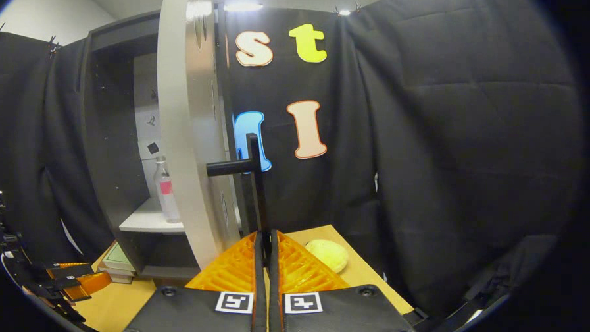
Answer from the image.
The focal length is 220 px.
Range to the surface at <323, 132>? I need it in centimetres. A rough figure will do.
101 cm
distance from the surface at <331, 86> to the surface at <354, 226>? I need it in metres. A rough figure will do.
0.84 m
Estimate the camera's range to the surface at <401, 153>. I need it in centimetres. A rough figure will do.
84 cm
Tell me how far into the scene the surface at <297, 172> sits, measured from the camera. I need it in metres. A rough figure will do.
1.01 m
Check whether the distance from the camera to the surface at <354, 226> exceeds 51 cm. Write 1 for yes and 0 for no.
1
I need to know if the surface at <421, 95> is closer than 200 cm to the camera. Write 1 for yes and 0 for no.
1
